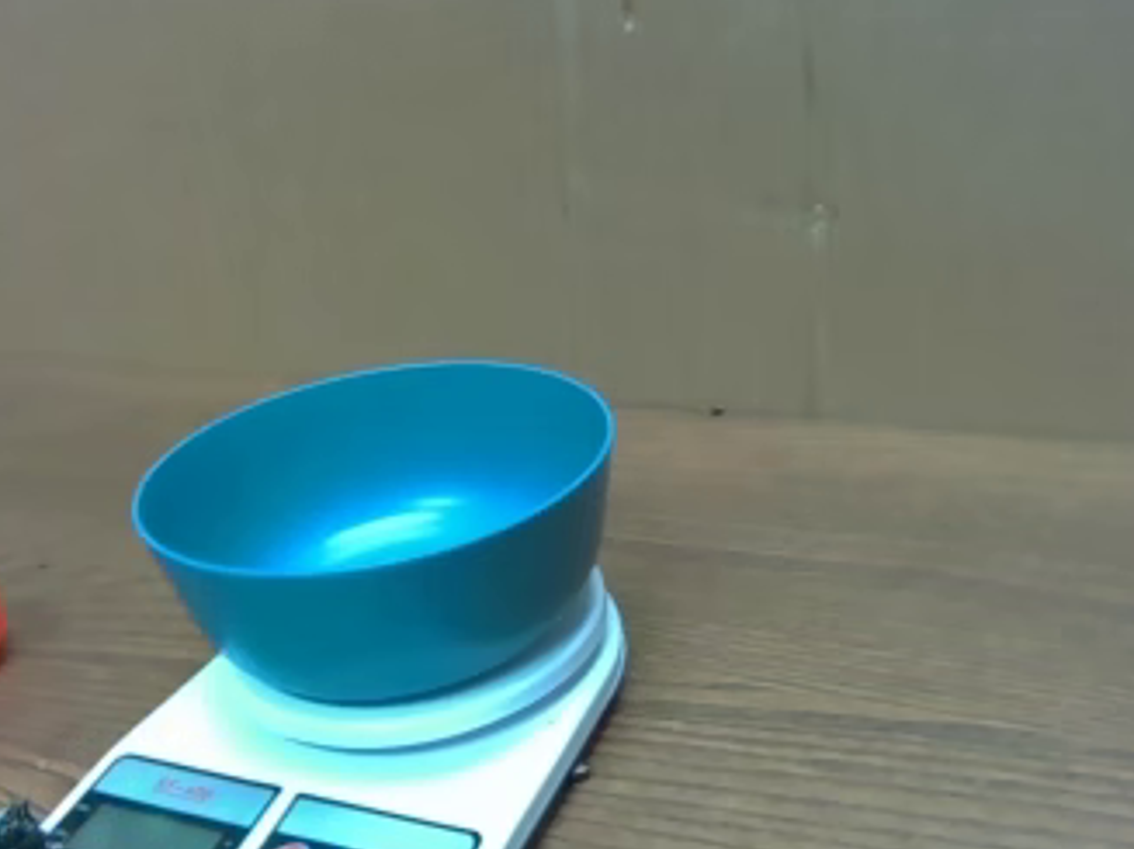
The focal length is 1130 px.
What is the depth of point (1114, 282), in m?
0.56
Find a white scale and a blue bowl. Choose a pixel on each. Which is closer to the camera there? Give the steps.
White scale: pixel (296, 833), depth ≈ 34.7 cm
Blue bowl: pixel (365, 521), depth ≈ 47.0 cm
Depths: 34.7 < 47.0
Closer to the camera: white scale
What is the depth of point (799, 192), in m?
0.60
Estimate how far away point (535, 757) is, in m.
0.37
